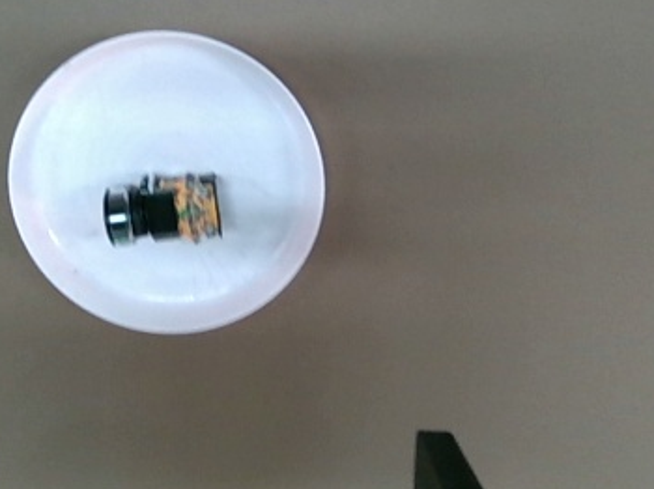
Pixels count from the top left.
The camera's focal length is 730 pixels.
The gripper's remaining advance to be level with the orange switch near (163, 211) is 25.6 centimeters.
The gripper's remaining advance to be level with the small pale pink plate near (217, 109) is 27.4 centimeters.
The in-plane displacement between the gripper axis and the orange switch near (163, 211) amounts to 4.0 centimeters to the left and 1.6 centimeters up.
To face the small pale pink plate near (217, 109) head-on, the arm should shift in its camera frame up.
